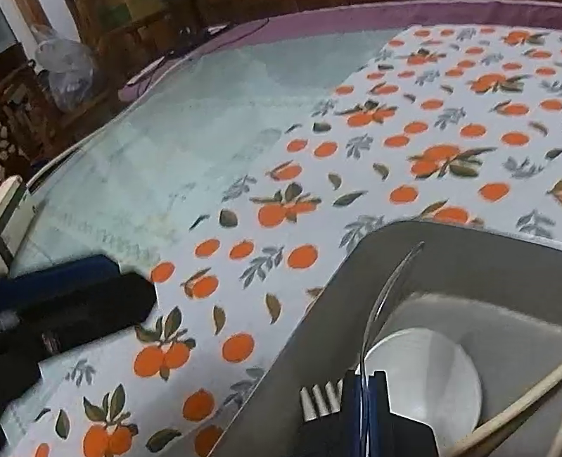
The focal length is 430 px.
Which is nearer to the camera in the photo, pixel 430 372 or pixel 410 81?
pixel 430 372

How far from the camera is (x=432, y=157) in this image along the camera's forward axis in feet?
1.032

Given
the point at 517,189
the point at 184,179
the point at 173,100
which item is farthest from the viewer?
the point at 173,100

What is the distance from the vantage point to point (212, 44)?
1487mm

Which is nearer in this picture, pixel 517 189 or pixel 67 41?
pixel 517 189

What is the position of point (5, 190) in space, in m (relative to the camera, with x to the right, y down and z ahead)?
(-0.415, -0.068, 0.553)

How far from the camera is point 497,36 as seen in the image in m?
0.457

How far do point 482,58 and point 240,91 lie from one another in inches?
13.32

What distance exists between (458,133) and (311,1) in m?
1.292

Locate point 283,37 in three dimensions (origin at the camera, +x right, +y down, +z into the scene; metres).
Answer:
(-0.013, -0.564, 1.201)

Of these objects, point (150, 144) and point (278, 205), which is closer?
point (278, 205)

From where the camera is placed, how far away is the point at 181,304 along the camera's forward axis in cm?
30.1

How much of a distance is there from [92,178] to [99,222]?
0.514 ft

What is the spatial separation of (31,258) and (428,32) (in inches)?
23.90

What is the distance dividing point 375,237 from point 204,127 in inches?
16.29

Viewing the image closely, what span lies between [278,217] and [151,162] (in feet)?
0.937

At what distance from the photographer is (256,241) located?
0.319 metres

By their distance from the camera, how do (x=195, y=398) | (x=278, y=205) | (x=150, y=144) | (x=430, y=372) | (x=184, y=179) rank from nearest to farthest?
1. (x=430, y=372)
2. (x=195, y=398)
3. (x=278, y=205)
4. (x=184, y=179)
5. (x=150, y=144)

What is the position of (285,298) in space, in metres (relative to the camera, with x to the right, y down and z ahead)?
(0.003, 0.043, 0.265)

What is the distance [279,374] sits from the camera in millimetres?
167

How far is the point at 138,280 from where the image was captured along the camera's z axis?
0.422 ft

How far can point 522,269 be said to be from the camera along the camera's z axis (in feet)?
0.550

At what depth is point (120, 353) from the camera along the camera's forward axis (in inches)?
11.41
